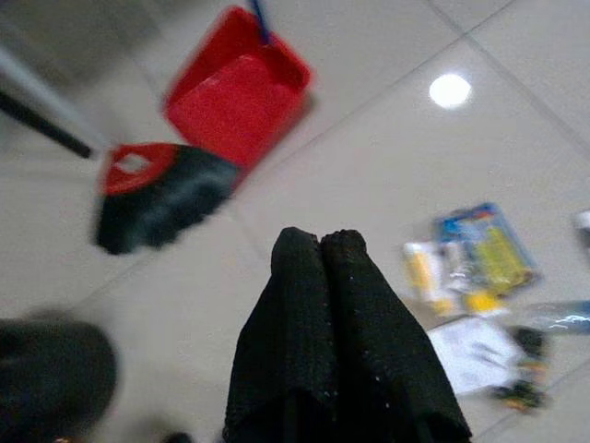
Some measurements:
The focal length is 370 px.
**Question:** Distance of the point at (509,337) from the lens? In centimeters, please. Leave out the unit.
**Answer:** 56.2

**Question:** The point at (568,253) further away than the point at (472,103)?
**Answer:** Nope

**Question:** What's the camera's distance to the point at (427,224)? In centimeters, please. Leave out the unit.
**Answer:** 64.2

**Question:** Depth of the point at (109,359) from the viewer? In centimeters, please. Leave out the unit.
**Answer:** 68.7

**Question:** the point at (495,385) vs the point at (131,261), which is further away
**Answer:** point at (131,261)

